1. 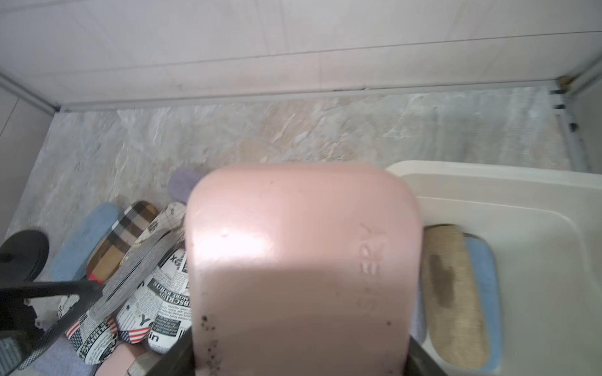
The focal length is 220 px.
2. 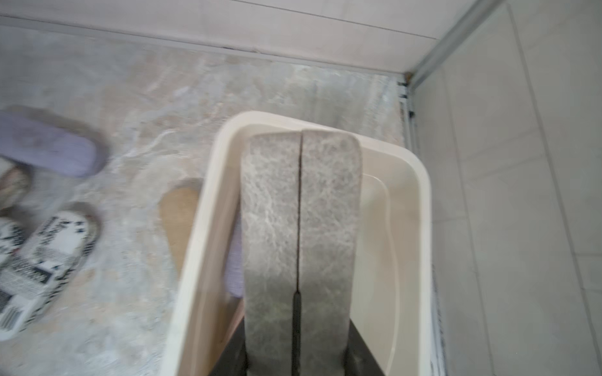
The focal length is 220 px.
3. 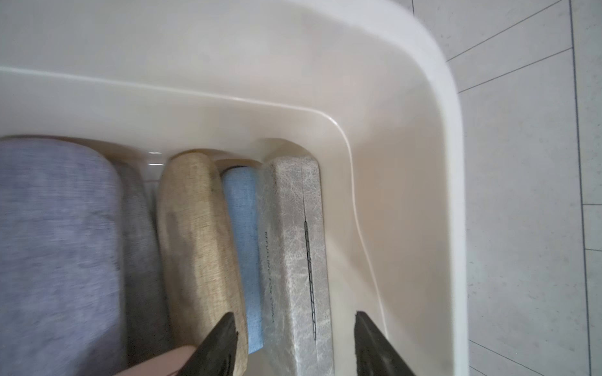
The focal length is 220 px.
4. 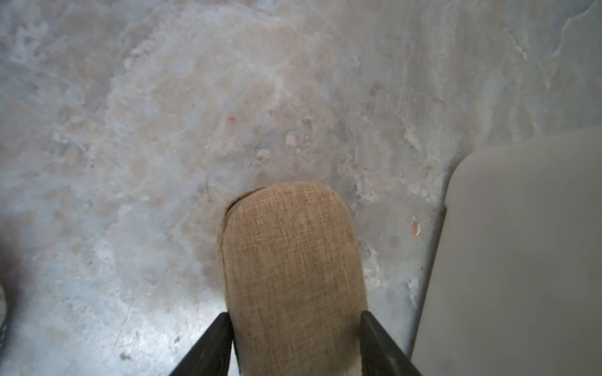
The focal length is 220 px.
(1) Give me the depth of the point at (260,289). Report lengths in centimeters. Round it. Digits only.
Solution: 8
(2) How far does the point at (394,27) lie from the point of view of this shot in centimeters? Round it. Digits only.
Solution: 13
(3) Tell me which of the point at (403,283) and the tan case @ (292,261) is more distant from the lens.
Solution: point at (403,283)
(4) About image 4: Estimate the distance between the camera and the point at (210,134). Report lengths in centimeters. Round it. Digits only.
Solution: 11
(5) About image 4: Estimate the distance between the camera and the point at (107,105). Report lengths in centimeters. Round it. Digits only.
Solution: 10
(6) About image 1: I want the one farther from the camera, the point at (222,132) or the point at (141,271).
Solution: point at (222,132)
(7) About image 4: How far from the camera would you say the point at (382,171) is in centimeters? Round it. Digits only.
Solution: 14
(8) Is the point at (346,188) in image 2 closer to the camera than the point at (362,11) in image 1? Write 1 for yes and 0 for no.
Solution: 1
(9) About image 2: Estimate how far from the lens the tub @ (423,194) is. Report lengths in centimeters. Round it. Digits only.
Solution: 25
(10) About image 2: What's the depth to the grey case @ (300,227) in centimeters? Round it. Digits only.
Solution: 7
